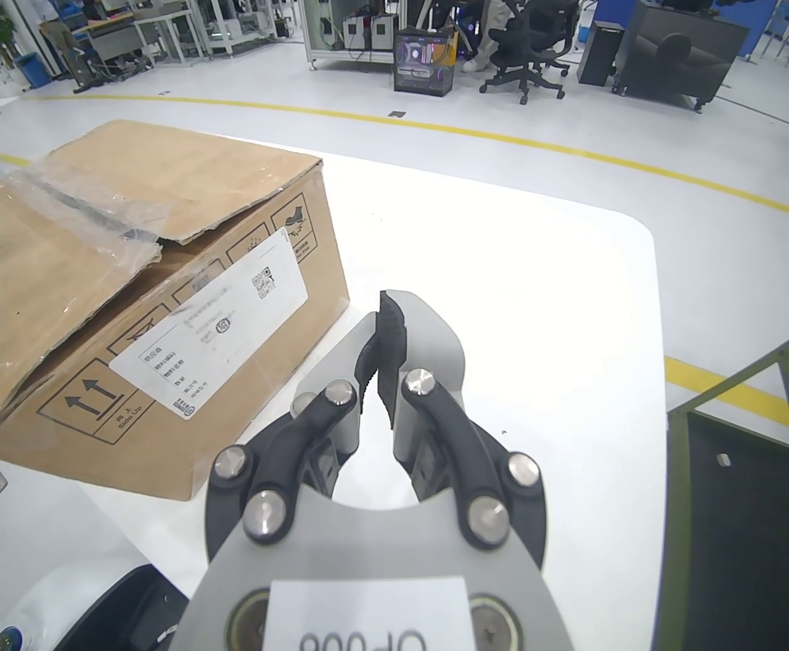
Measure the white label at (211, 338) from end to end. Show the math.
Real span: about 12.7 cm
Edges: (146, 393), (298, 267)
Span in the image = sqrt((298 - 146)^2 + (393 - 267)^2) = 197 px
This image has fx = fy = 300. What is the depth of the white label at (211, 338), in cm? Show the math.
Depth = focal length * real span / span in the image = 300 * 12.7 / 197 = 19.3 cm
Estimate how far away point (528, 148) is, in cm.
188.0
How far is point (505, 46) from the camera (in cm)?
235.6
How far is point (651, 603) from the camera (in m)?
0.17
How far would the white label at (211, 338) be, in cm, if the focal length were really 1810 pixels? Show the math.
Depth = focal length * real span / span in the image = 1810 * 12.7 / 197 = 116.7 cm
